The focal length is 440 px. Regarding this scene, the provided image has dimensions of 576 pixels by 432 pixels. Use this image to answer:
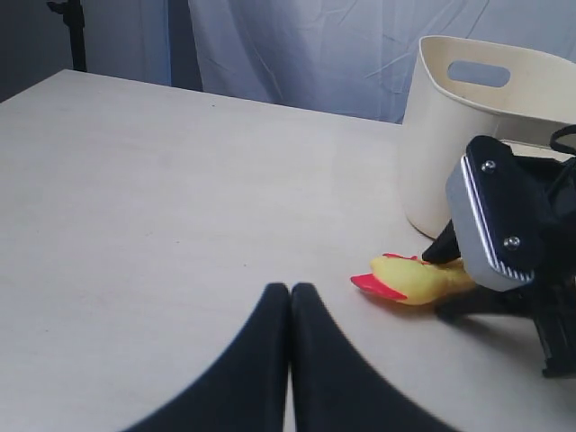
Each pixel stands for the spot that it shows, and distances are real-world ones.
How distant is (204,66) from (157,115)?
366 mm

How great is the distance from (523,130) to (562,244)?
0.518 feet

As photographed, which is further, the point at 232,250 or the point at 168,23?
the point at 168,23

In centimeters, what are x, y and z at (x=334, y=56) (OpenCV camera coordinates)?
(9.2, -26.9, 85.5)

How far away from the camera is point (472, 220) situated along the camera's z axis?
23.2 cm

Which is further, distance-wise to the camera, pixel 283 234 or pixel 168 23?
pixel 168 23

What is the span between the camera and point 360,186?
534mm

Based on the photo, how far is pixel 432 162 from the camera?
42.2cm

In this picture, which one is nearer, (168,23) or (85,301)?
(85,301)

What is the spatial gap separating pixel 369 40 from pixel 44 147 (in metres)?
0.581

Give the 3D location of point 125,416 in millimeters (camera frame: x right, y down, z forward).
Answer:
(-97, 133, 271)

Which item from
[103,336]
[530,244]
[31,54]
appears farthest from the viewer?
[31,54]

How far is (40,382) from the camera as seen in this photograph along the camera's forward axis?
0.283 m

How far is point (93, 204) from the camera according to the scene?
44.1 centimetres

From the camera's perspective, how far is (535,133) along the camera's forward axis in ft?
1.163

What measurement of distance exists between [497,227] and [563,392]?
0.595 feet

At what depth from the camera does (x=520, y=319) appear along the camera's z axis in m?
0.370

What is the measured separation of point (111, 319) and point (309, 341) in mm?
285

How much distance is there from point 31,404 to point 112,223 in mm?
181

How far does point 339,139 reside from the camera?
634 mm

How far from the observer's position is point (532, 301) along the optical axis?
0.270m

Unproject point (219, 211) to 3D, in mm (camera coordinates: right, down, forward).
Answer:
(-69, 15, 457)

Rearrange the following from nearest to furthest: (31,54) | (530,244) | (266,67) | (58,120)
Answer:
(530,244), (58,120), (266,67), (31,54)
